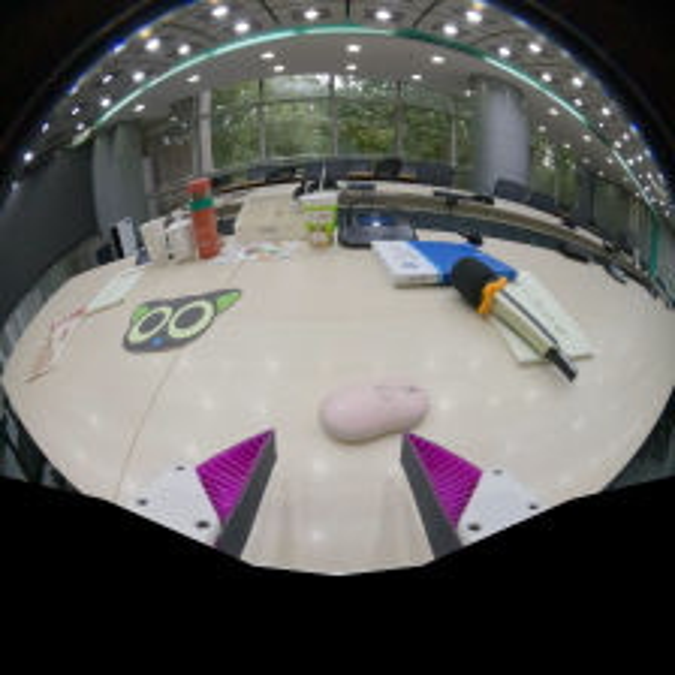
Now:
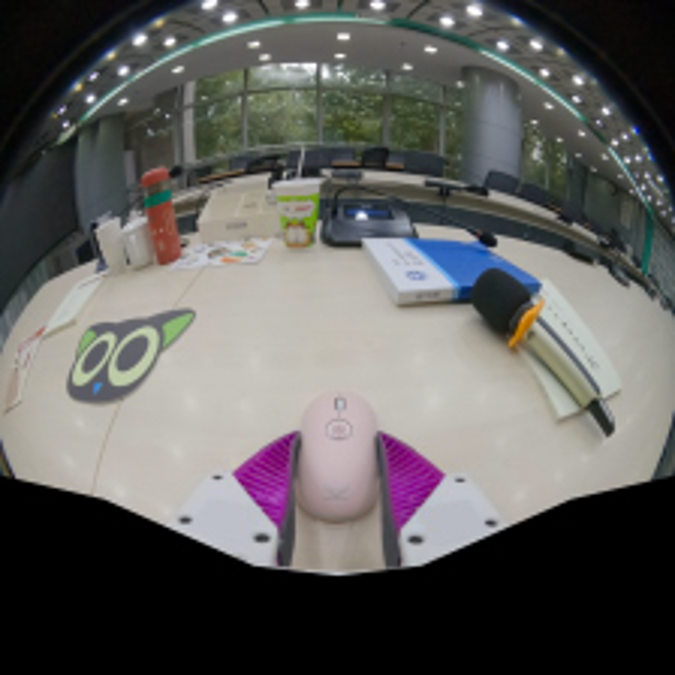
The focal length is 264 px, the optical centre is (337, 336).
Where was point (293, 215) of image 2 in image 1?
[317, 221]
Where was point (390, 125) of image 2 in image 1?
[403, 134]
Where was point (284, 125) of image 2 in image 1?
[299, 134]
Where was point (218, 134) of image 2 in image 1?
[233, 143]
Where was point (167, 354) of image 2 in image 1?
[221, 317]
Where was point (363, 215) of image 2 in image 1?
[373, 222]
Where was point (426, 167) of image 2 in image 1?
[438, 177]
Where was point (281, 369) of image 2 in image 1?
[310, 323]
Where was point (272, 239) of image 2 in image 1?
[298, 242]
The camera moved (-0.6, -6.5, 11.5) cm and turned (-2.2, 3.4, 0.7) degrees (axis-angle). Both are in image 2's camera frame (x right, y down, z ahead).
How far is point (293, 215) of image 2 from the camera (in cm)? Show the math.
Match in image 1: (317, 221)
Lens distortion: too large to triangulate
Estimated depth ≈ 42.7 cm
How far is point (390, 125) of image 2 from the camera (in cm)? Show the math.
Match in image 1: (403, 134)
Lens distortion: too large to triangulate
Estimated depth ≈ 363.2 cm
